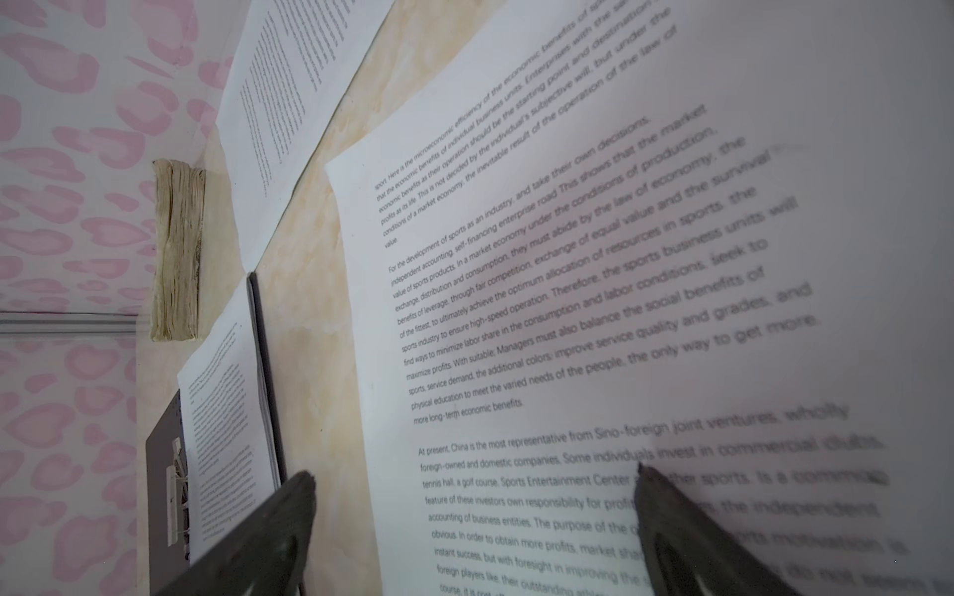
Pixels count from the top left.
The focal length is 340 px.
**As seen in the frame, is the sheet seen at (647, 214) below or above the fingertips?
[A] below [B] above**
B

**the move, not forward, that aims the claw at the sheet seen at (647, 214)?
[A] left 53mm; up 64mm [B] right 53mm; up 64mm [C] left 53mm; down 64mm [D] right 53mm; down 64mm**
B

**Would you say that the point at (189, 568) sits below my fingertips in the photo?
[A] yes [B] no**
A

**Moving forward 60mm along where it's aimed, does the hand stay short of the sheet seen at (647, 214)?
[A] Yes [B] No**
B

